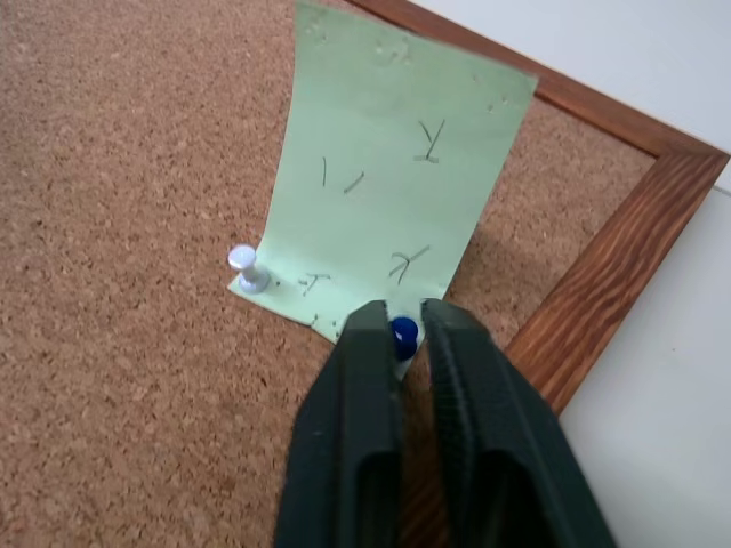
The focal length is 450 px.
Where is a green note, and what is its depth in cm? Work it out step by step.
Location: (404, 122)
Opposite edges: (319, 331), (419, 38)
Apparent span = √((419 - 319)² + (331 - 38)²) = 310 px
Actual span ≈ 6.9 cm
Depth = focal length × actual span / apparent span = 450 × 6.9 / 310 = 10.0 cm
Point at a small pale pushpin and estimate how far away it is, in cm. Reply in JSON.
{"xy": [242, 257], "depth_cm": 10.8}
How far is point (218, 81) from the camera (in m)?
0.17
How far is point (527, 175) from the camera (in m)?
0.15
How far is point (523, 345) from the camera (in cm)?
11.1
